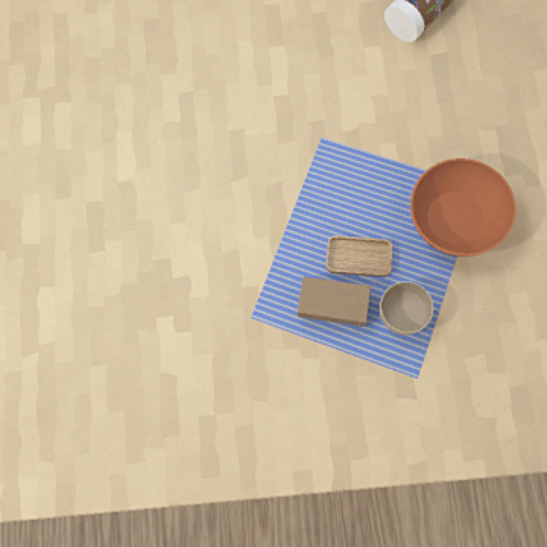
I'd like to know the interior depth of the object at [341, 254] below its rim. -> 0.9 centimetres
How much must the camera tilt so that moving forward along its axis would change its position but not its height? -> 75°
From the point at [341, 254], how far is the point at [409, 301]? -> 10.6 centimetres
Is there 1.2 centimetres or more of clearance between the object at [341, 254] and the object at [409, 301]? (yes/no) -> yes
